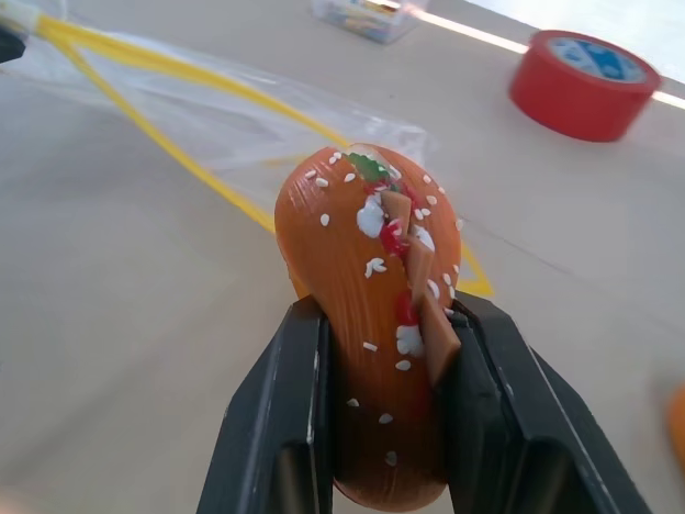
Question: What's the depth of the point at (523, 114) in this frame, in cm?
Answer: 39.3 centimetres

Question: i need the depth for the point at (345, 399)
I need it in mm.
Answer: 68 millimetres

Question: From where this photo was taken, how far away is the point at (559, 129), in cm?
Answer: 38.3 centimetres

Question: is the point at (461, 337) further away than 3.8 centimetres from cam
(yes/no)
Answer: yes

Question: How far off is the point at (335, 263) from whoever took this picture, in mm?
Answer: 72 millimetres

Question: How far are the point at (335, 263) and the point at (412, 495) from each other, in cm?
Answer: 4.0 centimetres

